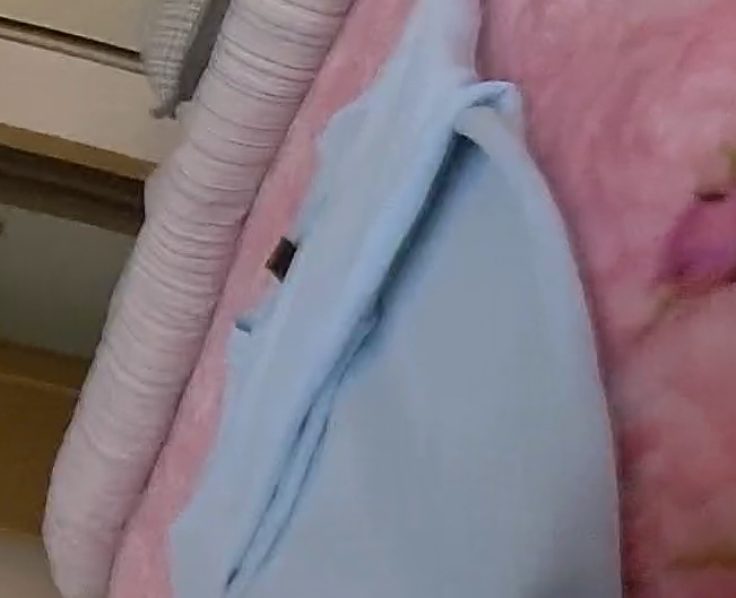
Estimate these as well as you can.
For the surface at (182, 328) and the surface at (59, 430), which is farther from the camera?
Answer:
surface at (59, 430)
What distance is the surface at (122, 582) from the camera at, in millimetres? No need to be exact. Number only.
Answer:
1159
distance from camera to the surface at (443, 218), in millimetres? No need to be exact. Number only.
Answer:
310
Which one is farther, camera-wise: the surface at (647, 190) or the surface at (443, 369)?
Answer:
surface at (443, 369)
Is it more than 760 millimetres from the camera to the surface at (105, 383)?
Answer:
Yes.
